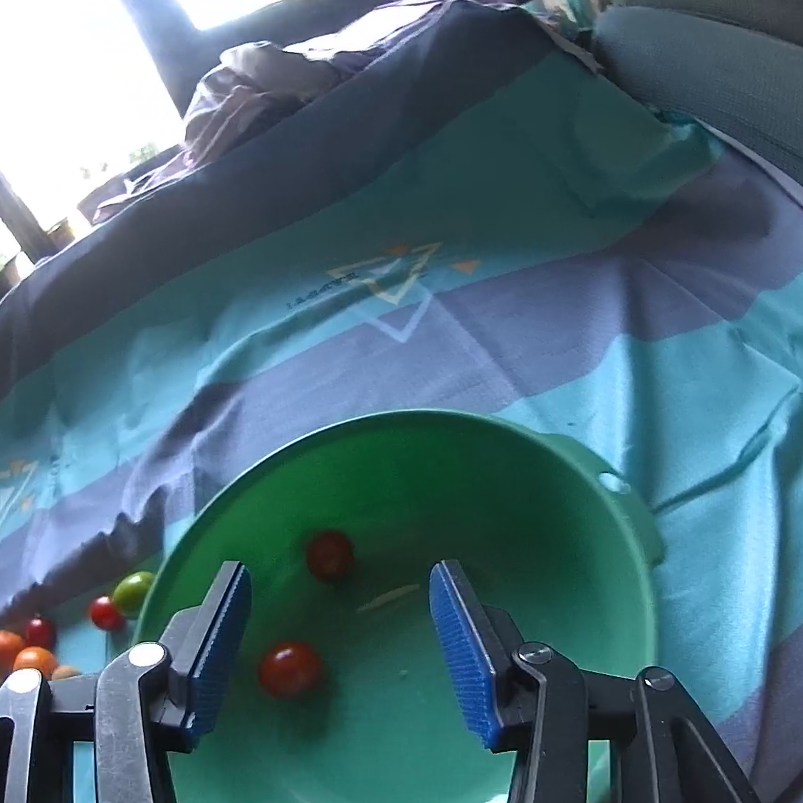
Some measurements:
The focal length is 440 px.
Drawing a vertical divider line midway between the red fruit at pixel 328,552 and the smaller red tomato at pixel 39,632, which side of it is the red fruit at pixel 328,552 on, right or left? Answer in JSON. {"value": "right"}
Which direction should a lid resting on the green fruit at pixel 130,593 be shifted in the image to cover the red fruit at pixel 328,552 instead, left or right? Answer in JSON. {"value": "right"}
